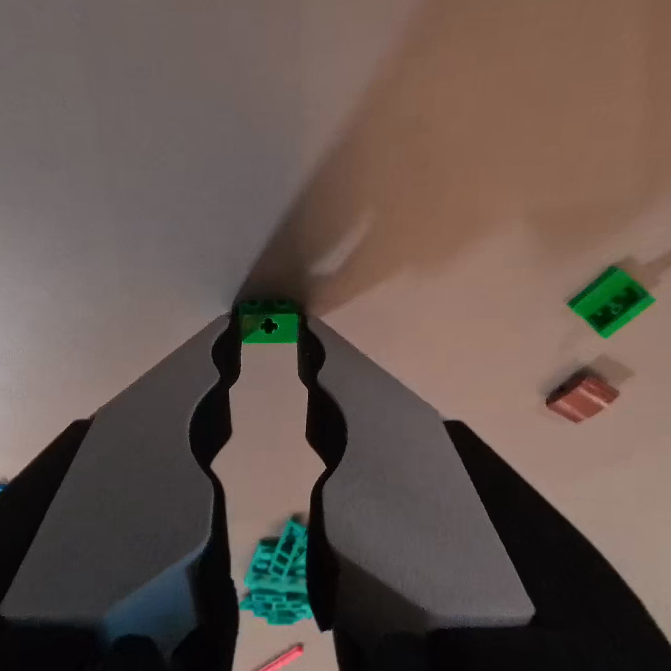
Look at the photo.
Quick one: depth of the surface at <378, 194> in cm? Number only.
13.8
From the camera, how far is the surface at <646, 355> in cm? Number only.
18.2
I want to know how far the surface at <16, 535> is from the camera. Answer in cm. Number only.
6.7
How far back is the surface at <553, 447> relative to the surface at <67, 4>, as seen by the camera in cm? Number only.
9.8
